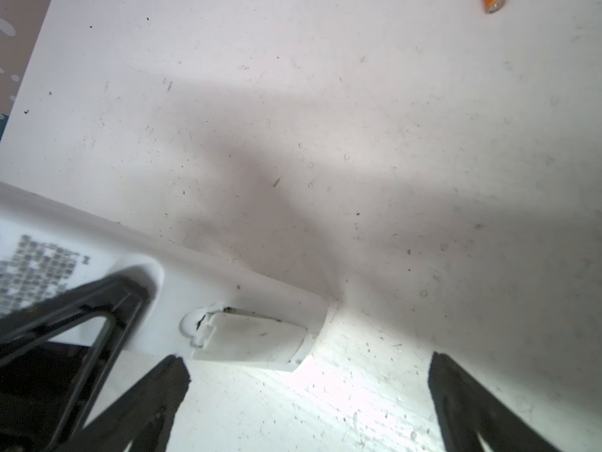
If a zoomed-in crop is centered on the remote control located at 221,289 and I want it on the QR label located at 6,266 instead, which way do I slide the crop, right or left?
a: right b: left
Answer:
b: left
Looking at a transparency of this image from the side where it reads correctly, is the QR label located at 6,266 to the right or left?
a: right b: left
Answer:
b: left
